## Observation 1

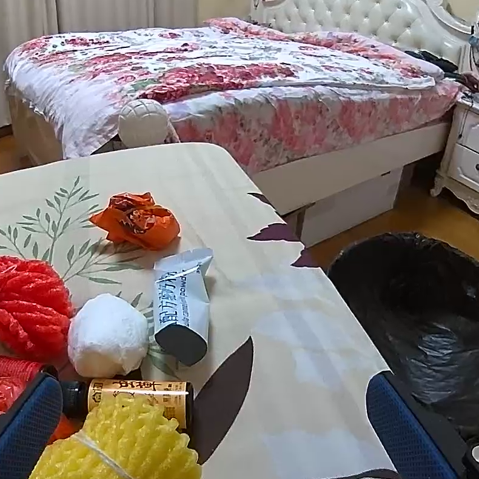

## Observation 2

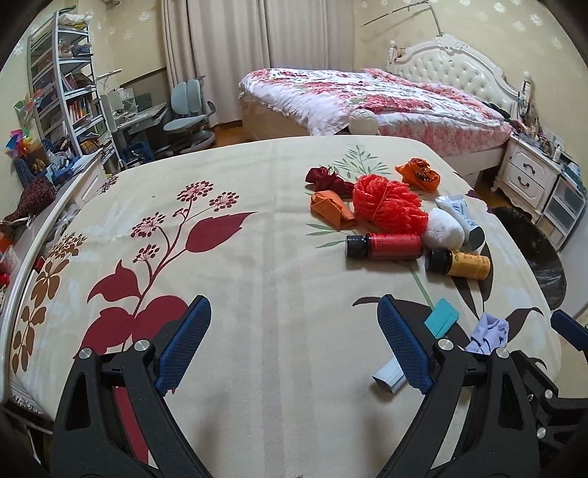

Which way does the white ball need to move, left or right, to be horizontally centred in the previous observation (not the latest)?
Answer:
Right
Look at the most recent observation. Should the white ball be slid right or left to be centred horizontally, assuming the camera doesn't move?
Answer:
Left
